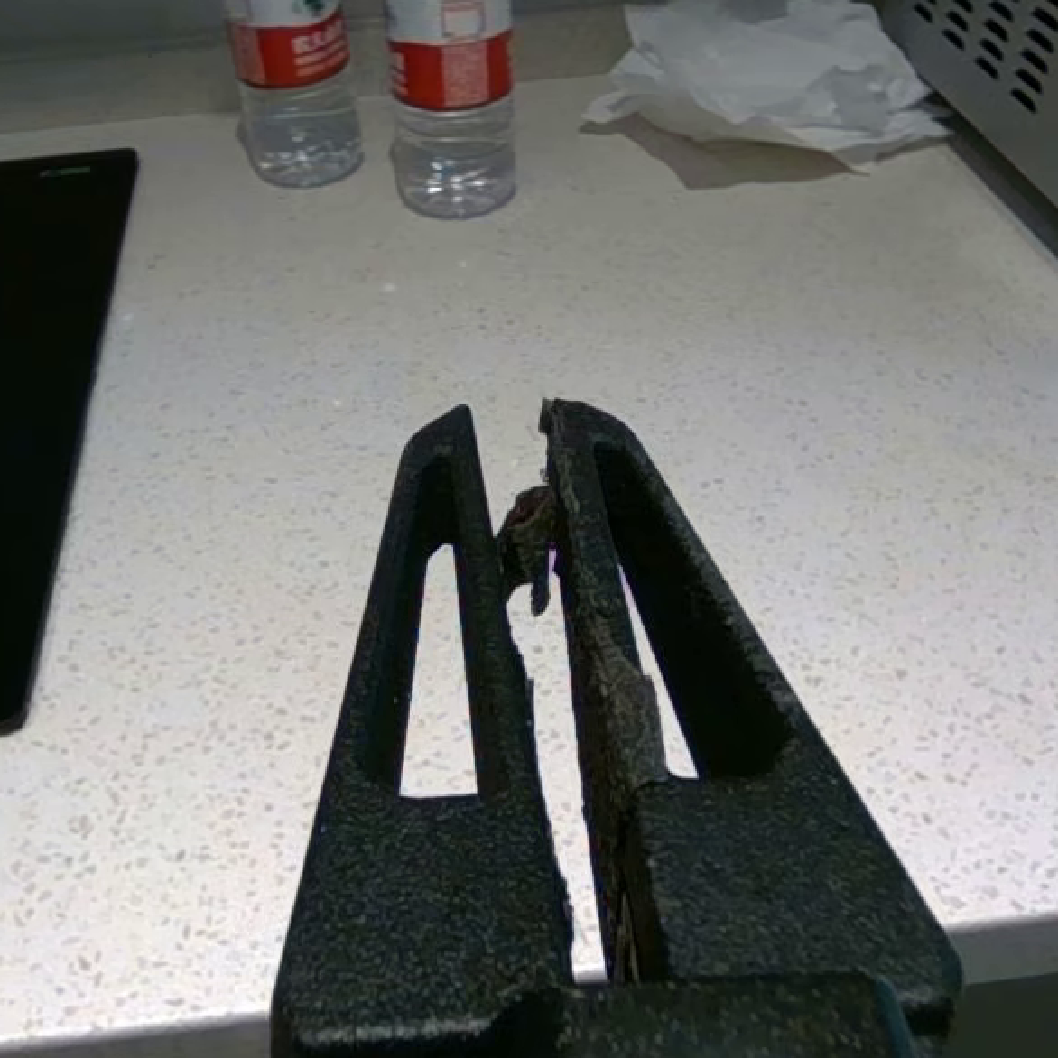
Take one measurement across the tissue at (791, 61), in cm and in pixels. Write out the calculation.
True size: about 17.2 cm
Edge pixels: (630, 34), (925, 85)
Apparent size = sqrt((925 - 630)^2 + (85 - 34)^2) = 299 px
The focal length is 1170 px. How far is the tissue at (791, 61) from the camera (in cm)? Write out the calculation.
Depth = focal length * true size / apparent size = 1170 * 17.2 / 299 = 67.3 cm
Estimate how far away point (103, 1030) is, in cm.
31.0
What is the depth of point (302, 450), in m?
0.48
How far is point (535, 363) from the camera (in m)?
0.52
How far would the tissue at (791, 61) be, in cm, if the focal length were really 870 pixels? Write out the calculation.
Depth = focal length * true size / apparent size = 870 * 17.2 / 299 = 50.0 cm
